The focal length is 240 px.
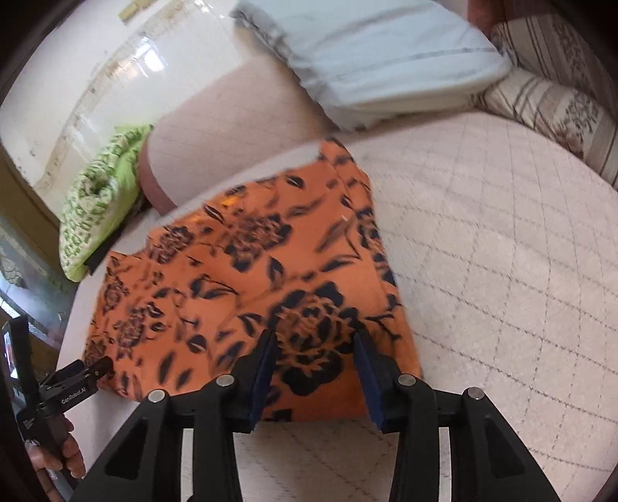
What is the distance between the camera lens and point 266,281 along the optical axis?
0.583 feet

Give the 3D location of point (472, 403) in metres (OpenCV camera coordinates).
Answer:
(0.054, 0.045, 0.057)

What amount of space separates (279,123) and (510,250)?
1.336 feet

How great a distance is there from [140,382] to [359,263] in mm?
212

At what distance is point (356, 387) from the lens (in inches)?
4.14

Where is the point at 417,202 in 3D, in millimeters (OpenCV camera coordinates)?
(93, -60, 190)

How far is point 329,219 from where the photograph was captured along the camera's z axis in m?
0.178

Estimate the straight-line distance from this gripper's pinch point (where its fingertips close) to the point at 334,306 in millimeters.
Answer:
20

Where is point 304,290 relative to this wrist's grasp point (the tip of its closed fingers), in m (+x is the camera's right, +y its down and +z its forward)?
(-0.006, -0.023, 0.022)

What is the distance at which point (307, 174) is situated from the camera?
241 millimetres

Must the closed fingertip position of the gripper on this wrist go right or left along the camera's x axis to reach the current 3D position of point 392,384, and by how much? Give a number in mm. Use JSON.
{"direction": "right", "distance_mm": 27}

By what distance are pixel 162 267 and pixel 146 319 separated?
0.252 feet

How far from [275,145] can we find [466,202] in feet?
1.168

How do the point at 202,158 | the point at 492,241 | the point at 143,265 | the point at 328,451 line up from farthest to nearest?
the point at 202,158, the point at 143,265, the point at 492,241, the point at 328,451

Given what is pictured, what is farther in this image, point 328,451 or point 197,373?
point 197,373

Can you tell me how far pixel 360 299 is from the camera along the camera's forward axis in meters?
0.129

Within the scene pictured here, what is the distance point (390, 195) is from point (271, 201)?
123mm

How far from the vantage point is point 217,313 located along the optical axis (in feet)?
0.569

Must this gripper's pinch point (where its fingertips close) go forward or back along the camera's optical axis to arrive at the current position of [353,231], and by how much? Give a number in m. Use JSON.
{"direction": "forward", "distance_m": 0.027}

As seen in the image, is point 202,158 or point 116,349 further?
point 202,158

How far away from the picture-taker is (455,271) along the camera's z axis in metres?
0.142

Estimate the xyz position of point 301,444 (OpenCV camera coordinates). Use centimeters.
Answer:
(-0.7, 10.6, 11.6)

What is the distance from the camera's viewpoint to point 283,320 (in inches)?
5.78

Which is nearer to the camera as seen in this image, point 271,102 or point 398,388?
point 398,388

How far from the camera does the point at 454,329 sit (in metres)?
0.122

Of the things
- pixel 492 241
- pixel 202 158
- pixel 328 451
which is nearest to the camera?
pixel 328 451

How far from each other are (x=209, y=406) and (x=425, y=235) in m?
0.176
